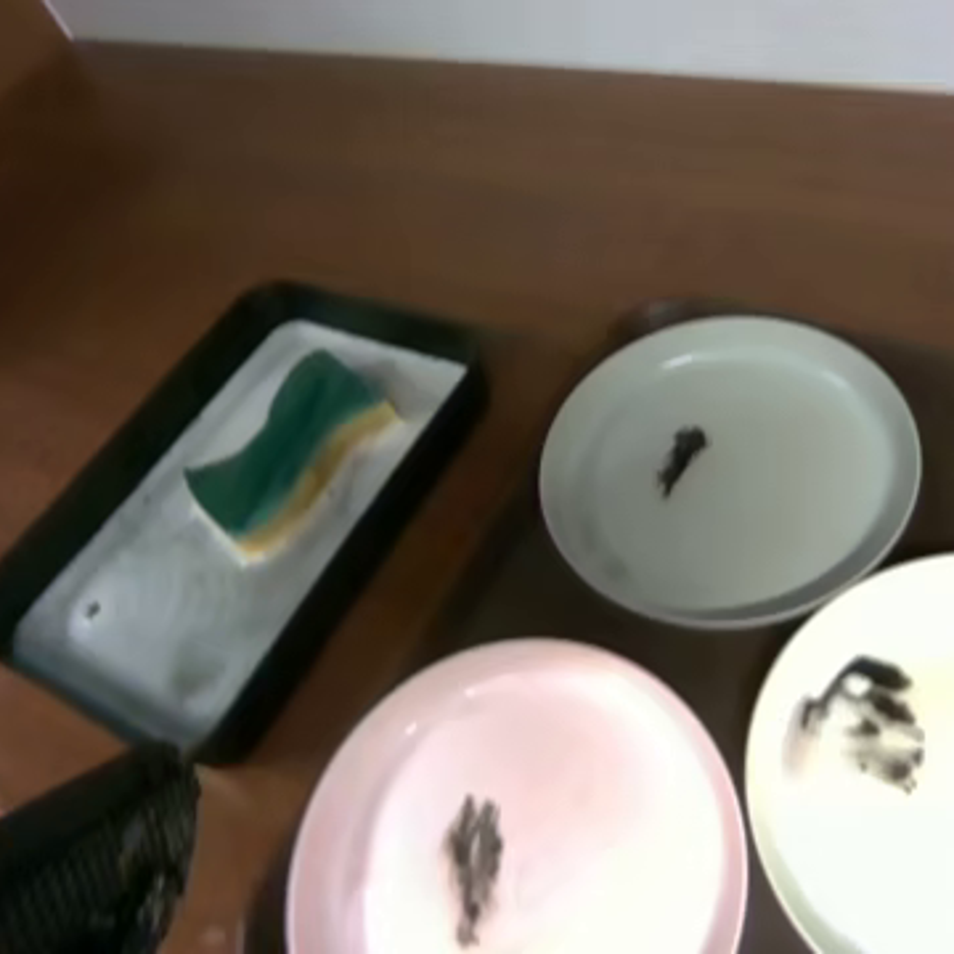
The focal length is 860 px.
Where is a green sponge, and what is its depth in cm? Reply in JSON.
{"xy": [255, 491], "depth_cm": 46.7}
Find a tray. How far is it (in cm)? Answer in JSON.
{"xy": [33, 621], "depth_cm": 47.4}
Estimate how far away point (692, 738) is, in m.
0.37
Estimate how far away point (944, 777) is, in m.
0.34
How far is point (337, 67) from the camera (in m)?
0.79
